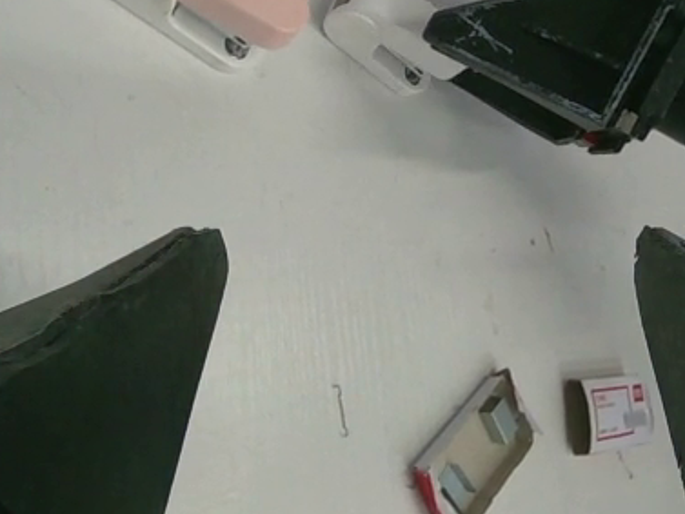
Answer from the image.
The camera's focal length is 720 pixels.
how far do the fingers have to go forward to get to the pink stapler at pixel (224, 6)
Along where the gripper points, the separation between its tips and the pink stapler at pixel (224, 6) is 11.0 centimeters.

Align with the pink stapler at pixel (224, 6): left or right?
Relative to the end effector, the pink stapler at pixel (224, 6) falls on the left.

